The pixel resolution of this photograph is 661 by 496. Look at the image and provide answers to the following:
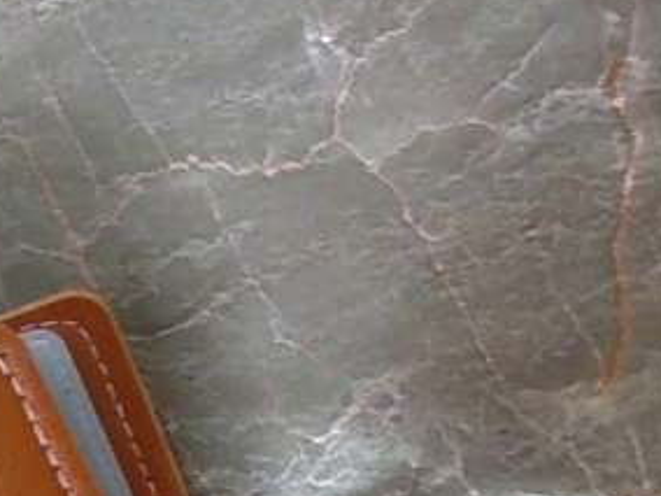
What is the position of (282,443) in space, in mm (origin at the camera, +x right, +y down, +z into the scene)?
(-6, 26, 120)

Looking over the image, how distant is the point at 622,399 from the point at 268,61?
2.27 inches

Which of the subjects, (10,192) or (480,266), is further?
(10,192)

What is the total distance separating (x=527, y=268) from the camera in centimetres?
10.5

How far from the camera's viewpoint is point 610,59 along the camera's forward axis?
0.320ft

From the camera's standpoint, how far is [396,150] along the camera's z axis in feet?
0.352

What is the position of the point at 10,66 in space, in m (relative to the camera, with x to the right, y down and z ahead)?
(-0.041, -0.023, 0.123)

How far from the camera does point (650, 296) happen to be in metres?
0.100

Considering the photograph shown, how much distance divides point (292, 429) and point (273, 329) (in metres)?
0.014

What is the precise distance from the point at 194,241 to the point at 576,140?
0.049 m

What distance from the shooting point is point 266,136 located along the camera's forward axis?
11.2 centimetres

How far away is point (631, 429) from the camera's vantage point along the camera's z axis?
10.4 centimetres

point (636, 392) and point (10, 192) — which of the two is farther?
point (10, 192)

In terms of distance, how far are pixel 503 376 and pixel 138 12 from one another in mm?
62

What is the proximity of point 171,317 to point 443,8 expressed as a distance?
53 mm

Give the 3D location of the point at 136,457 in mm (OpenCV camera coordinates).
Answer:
(-23, 25, 110)

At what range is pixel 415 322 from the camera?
11.1 centimetres

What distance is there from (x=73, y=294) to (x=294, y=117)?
35 millimetres

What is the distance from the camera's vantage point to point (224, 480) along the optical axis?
12.4cm

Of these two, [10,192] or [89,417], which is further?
[10,192]

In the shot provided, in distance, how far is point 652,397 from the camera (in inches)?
4.03
